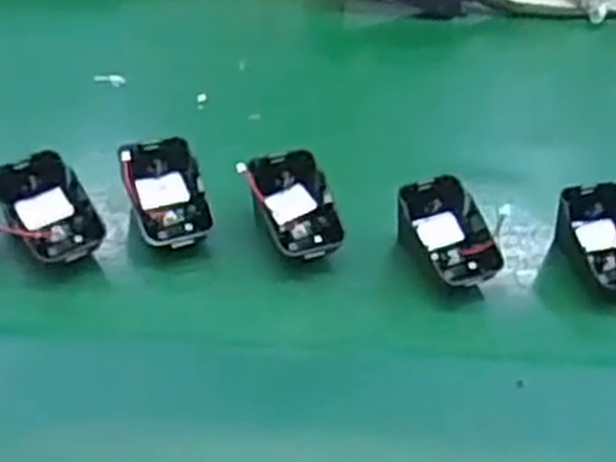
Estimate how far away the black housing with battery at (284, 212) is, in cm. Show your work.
Opposite edges: (272, 154), (318, 259)
Real span ≈ 6.8 cm
Span in the image = √((318 − 272)² + (259 − 154)²) = 115 px
Focal length ≈ 930 px
Distance = focal length × real span ÷ span in the image = 930 × 6.8 ÷ 115 = 55.0 cm
